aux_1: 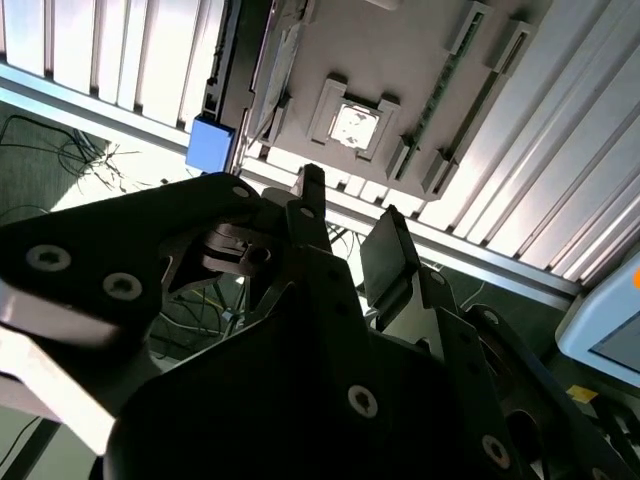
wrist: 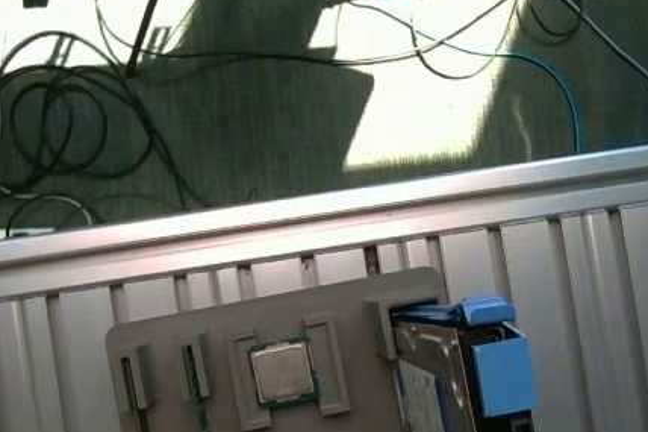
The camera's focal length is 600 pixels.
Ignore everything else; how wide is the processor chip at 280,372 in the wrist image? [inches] 1.4
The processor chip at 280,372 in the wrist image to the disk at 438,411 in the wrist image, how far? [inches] 4.5
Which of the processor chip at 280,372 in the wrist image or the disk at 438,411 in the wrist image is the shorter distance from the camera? disk
